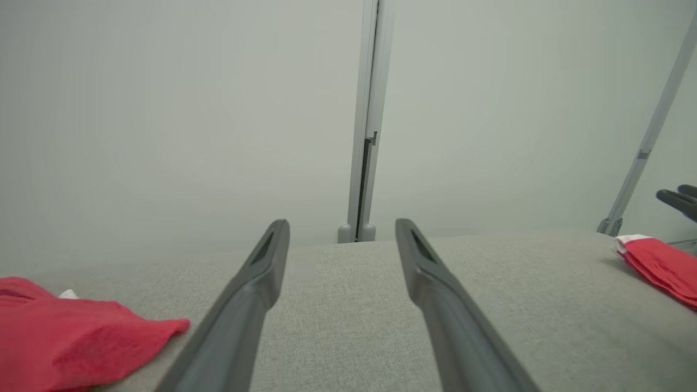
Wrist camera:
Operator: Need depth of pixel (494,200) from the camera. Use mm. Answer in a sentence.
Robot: It's 833 millimetres away.
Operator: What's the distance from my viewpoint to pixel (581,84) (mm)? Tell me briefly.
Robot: Depth: 737 millimetres.
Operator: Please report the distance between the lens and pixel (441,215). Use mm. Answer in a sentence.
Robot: I'd say 812 millimetres.
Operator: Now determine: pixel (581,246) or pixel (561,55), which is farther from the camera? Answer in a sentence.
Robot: Pixel (561,55), it's more distant.
